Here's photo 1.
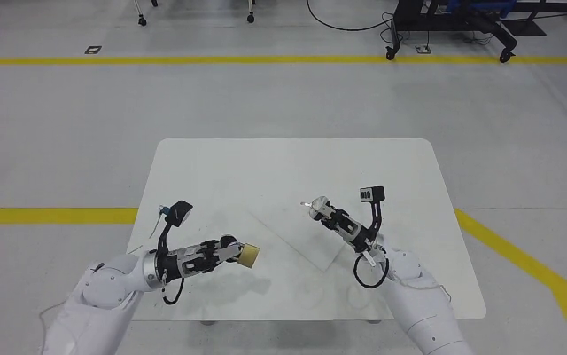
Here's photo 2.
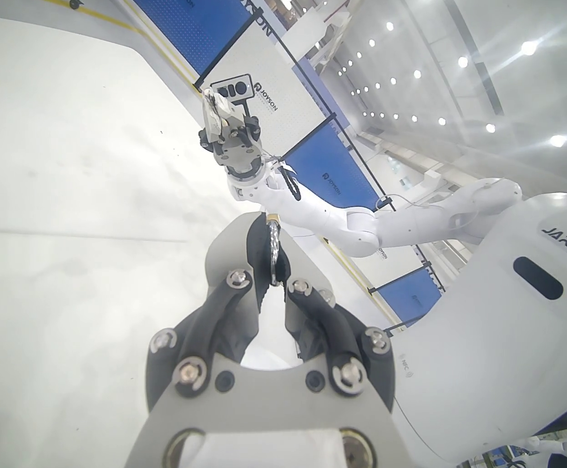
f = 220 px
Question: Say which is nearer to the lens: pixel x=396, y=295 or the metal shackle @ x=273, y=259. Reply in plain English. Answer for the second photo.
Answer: The metal shackle @ x=273, y=259, I think.

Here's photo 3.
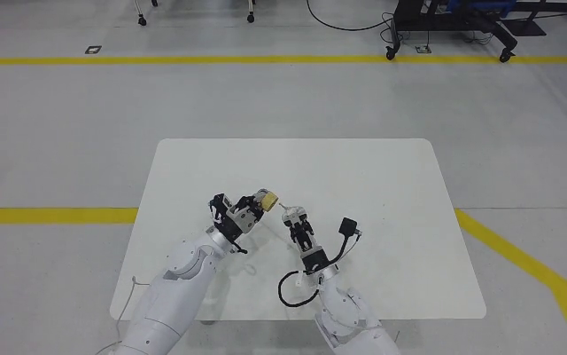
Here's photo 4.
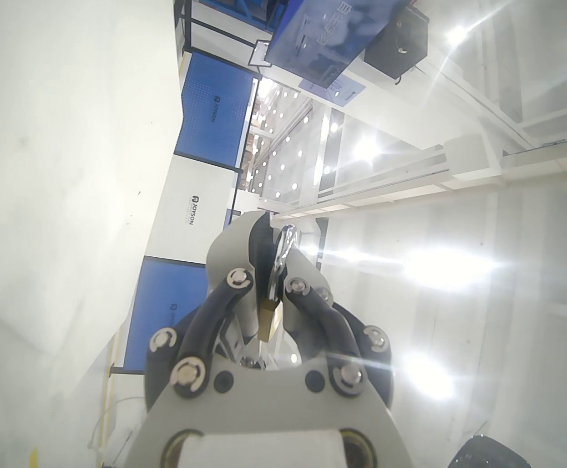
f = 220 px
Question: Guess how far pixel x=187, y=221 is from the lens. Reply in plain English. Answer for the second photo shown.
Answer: Estimated at 0.41m.

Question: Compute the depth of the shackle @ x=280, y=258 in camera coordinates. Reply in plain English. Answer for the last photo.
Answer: Estimated at 0.11m.

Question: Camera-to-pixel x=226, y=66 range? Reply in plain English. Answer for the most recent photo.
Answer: Estimated at 3.02m.

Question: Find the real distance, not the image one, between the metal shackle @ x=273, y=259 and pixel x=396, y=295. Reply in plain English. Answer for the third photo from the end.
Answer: About 4.54m, straight-line.

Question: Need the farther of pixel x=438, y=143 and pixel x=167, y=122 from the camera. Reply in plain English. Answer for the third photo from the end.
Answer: Pixel x=438, y=143 is the more distant one.

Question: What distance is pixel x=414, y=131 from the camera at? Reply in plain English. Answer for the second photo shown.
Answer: It's roughly 5.92m from the lens.

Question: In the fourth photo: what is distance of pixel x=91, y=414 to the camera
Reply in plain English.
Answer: It's 2.16m away.

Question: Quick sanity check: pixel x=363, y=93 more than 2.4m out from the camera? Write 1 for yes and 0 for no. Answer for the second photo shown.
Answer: 1

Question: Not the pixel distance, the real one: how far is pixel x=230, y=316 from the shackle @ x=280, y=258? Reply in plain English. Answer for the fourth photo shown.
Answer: Around 0.04m, point to point.

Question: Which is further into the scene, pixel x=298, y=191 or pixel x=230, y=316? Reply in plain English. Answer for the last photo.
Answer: Pixel x=298, y=191.

